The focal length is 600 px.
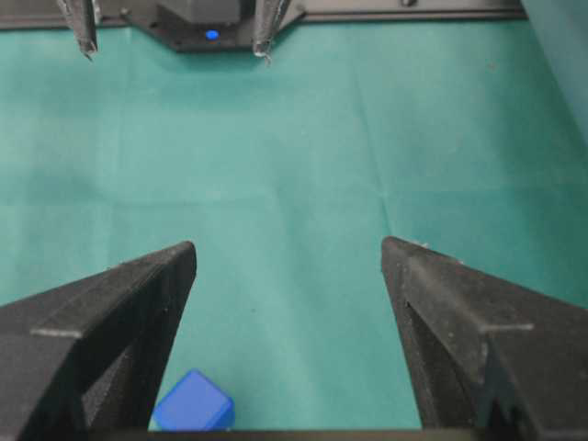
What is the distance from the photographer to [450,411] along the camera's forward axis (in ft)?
0.381

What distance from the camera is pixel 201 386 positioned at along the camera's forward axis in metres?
0.395

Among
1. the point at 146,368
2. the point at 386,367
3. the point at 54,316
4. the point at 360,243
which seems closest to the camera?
the point at 54,316

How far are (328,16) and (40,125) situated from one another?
31.9 centimetres

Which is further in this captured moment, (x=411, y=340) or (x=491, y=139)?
(x=491, y=139)

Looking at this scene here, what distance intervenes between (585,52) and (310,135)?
0.911 ft

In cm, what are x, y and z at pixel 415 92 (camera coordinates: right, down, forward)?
(12.9, -14.0, 61.1)

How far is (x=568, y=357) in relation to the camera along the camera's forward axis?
8.0cm

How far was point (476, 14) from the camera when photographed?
667 millimetres

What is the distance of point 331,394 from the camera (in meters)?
0.440

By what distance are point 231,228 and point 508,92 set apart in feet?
1.084

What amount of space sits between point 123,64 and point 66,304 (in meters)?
0.548

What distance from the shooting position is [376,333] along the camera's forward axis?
46.8cm

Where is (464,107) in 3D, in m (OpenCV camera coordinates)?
(0.177, -0.124, 0.605)

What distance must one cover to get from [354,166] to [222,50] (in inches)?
7.27

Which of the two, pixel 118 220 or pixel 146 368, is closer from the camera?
pixel 146 368

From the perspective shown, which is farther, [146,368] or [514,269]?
[514,269]

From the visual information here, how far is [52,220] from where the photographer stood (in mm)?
500

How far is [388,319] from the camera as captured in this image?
47.5 centimetres

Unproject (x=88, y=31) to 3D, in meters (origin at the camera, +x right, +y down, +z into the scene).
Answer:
(-0.084, -0.083, 0.250)

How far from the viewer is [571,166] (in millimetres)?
573

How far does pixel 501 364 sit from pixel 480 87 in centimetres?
58.7

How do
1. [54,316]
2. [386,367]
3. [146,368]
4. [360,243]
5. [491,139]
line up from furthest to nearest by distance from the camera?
[491,139], [360,243], [386,367], [146,368], [54,316]
